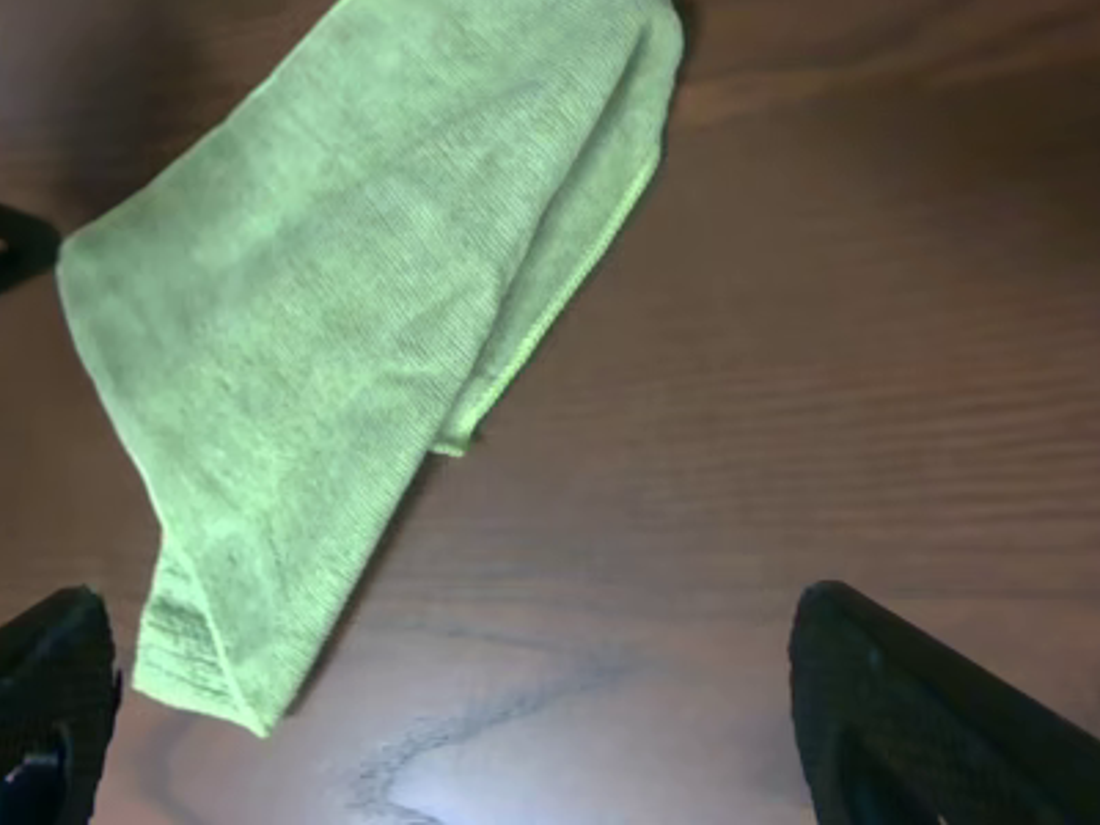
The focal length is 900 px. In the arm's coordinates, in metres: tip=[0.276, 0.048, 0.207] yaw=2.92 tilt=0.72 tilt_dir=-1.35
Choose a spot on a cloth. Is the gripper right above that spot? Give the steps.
Cloth: at (317, 292)
Where the gripper would land: (675, 564)
Offset right in the image ~ -0.128 m
Offset up in the image ~ 0.098 m
Image right, in the arm's axes = (cos(yaw), sin(yaw)) = (cos(2.92), sin(2.92)) = (-0.976, 0.220)
Image up, in the arm's axes = (-sin(yaw), cos(yaw)) = (-0.220, -0.976)
Move = offset right * image right + offset up * image up = -0.128 * (-0.976, 0.220) + 0.098 * (-0.220, -0.976) = (0.103, -0.124) m
Goal = tip + move = (0.276, 0.048) + (0.103, -0.124) = (0.379, -0.076) m
Length of the move = sqrt(0.103**2 + (-0.124)**2) = 0.161 m
Lined up (within 0.02 m)? 0.161 >= 0.02, so no
